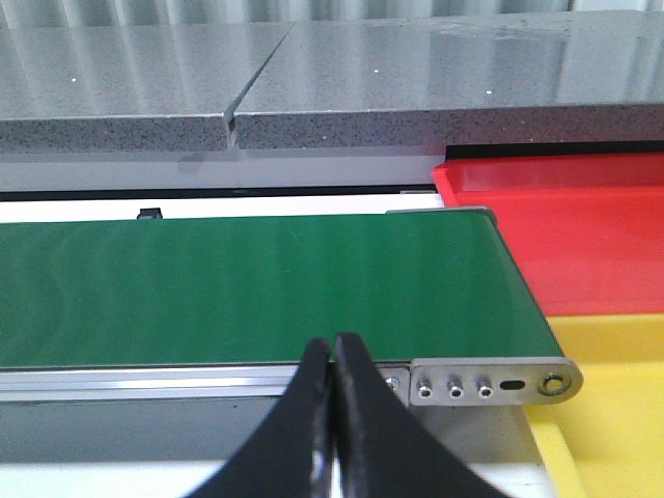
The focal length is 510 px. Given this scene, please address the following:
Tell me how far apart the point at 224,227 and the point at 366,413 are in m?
0.298

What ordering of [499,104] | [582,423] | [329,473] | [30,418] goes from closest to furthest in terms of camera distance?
[329,473], [30,418], [582,423], [499,104]

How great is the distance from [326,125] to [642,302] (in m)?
0.315

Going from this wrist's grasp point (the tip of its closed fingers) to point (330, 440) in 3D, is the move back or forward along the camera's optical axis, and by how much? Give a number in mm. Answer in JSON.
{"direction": "back", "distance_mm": 33}

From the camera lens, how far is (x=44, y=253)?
346 mm

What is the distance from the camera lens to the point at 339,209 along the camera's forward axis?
21.02 inches

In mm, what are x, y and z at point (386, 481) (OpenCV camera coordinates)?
(7, 30, 63)

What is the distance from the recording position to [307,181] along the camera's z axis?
0.564 m

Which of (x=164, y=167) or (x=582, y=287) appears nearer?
(x=582, y=287)

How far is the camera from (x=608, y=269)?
1.390 ft

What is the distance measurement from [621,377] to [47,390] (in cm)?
33.1

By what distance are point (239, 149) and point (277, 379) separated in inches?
13.30

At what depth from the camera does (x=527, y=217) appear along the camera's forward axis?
0.502 meters

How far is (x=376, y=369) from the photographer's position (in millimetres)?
96

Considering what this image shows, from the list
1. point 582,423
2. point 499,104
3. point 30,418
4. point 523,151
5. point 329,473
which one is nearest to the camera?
point 329,473

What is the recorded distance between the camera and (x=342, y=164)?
551 millimetres

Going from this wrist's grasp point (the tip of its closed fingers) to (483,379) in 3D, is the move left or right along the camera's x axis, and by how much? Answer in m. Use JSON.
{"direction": "right", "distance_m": 0.071}

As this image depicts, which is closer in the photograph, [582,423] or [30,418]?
[30,418]

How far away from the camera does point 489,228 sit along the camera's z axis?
0.353 m

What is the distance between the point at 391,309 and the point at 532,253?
0.222 metres

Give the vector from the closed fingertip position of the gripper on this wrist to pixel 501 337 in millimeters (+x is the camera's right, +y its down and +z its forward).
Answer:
(84, 19, 142)

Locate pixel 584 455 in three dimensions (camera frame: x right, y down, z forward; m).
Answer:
(0.138, 0.118, 0.278)

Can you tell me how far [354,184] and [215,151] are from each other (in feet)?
0.504

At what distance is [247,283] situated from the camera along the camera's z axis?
30.7 cm

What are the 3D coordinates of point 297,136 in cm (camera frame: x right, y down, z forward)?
(-3.2, -10.3, 52.2)

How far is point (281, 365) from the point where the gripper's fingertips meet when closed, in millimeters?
139

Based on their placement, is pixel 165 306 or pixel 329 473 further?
pixel 165 306
